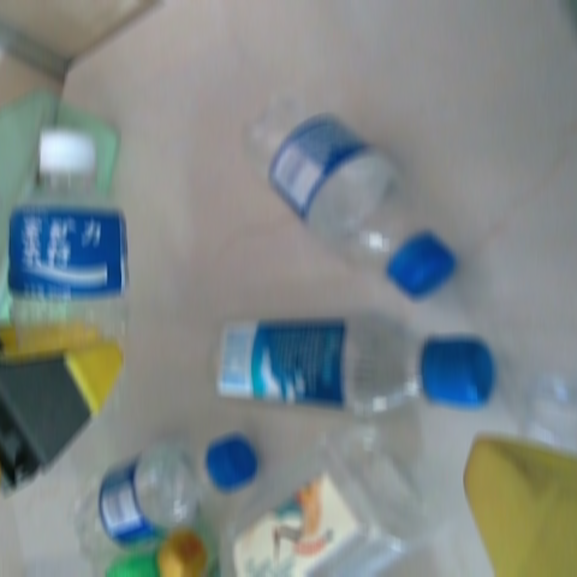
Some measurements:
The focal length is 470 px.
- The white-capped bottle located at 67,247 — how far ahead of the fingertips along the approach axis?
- ~15.7 cm.
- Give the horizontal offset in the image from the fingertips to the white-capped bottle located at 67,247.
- 8.4 cm left.
